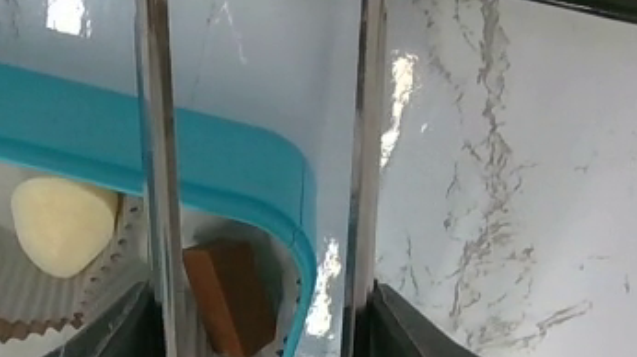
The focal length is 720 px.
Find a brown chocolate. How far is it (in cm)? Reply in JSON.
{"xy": [229, 293], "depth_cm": 21.3}
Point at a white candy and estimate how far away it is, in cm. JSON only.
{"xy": [65, 219], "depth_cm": 21.3}
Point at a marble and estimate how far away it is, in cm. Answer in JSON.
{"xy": [623, 205], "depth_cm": 22.4}
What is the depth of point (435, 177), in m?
0.224
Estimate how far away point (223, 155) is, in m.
0.193
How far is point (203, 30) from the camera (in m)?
0.210
